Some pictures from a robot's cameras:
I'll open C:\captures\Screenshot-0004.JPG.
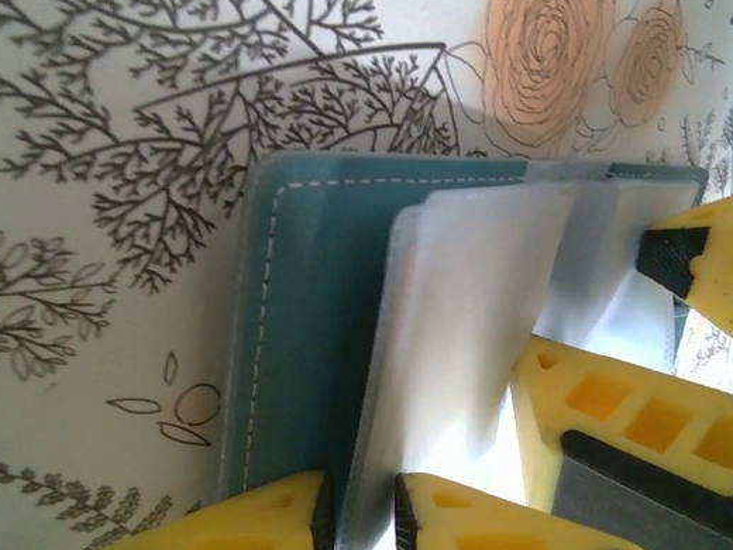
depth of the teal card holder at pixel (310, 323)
About 79 millimetres.

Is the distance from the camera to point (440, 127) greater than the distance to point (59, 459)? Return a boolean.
True

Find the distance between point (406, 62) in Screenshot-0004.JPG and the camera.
About 85 millimetres.

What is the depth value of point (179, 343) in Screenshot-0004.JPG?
About 76 millimetres.

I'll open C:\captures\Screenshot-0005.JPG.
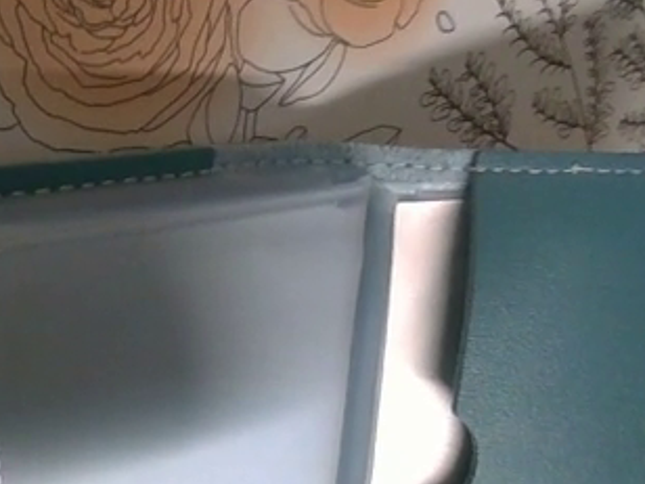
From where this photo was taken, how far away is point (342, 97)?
About 128 millimetres.

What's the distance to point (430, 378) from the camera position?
About 128 millimetres.

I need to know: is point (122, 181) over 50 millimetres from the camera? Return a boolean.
True

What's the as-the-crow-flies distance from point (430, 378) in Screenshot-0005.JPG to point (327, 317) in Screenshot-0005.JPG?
About 28 millimetres.

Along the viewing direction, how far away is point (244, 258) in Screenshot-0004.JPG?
About 73 millimetres.

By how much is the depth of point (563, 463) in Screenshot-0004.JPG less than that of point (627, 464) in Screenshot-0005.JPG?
53 millimetres.

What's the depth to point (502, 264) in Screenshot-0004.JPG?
About 101 millimetres.

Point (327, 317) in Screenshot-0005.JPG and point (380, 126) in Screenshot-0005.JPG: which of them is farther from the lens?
Point (380, 126) in Screenshot-0005.JPG.

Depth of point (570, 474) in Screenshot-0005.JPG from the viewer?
About 142 millimetres.

